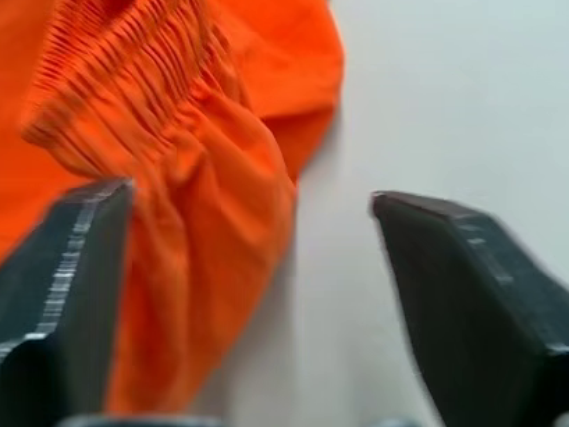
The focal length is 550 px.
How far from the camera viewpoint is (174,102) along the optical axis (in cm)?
12.8

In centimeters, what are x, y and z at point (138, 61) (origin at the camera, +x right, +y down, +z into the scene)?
(-3.2, -3.3, 11.6)

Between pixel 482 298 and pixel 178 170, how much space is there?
0.251 ft

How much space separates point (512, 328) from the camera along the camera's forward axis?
0.07m

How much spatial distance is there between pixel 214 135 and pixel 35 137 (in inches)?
1.78

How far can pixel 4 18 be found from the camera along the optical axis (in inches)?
8.55

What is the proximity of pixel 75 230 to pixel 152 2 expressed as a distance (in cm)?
7.0

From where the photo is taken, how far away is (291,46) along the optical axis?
182mm

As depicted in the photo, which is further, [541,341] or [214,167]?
[214,167]

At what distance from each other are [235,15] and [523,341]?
15.2 centimetres

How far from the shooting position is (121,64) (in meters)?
0.11

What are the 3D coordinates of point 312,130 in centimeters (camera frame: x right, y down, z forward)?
(0.9, -2.6, 17.4)

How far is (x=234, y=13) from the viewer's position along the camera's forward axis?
18.7 centimetres

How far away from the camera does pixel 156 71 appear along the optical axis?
0.396ft

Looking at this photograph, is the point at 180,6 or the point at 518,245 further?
the point at 180,6

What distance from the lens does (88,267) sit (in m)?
0.07

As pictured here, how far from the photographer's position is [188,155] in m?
0.13

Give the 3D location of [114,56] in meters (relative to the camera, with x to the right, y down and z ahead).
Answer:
(-0.036, -0.033, 0.110)
